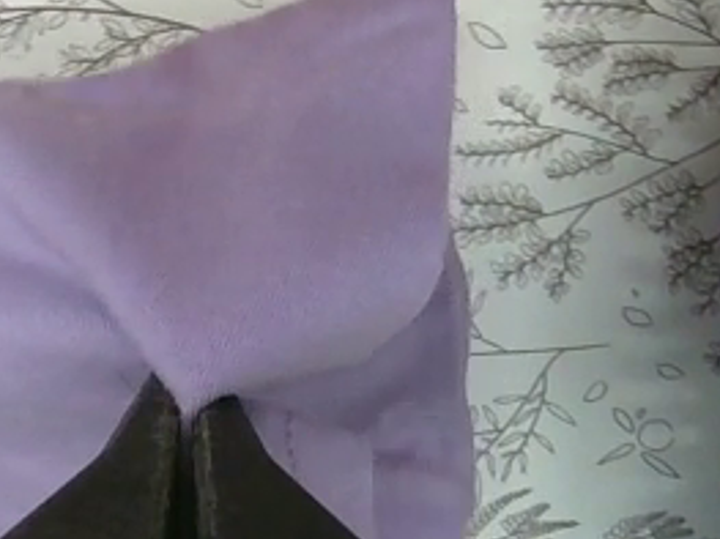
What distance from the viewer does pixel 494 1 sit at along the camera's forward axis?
264mm

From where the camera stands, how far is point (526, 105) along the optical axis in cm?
26.6

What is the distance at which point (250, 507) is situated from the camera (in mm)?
94

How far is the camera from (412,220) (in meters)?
0.175

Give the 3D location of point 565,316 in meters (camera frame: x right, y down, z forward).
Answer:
(0.048, 0.011, 0.270)

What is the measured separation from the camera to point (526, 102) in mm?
266

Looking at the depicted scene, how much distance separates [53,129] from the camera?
210mm

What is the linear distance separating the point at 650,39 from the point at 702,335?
71mm

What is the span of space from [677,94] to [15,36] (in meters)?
0.162

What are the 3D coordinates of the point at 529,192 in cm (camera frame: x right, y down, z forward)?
(4.0, -1.9, 26.8)

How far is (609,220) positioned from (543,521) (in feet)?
0.247

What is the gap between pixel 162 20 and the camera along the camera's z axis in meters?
0.262

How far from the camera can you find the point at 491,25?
0.264 m

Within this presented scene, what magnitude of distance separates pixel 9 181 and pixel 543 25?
132mm

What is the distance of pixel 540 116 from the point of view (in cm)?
26.6

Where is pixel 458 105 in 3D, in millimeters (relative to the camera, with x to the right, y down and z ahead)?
(23, -40, 266)
